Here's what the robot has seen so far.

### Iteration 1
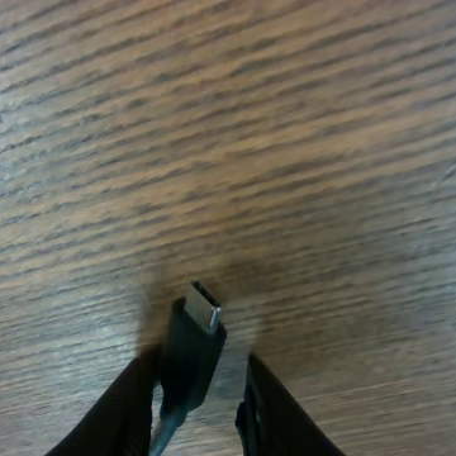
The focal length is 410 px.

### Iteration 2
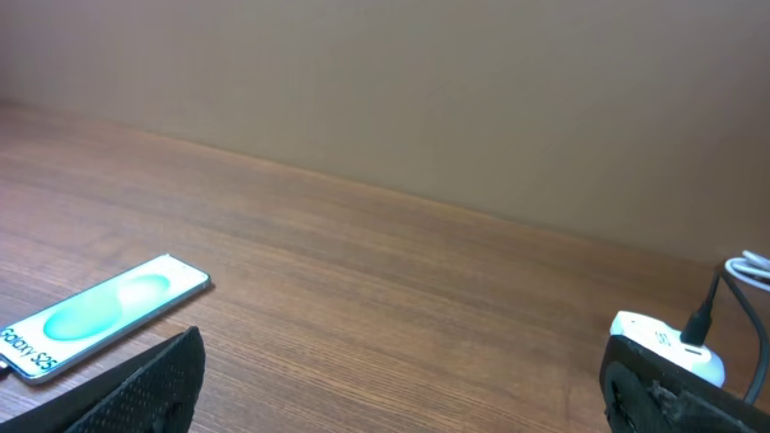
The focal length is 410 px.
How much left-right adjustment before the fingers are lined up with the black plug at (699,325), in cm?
right 22.5 centimeters
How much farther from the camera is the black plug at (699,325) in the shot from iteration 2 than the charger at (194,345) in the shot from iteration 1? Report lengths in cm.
22.6 centimeters
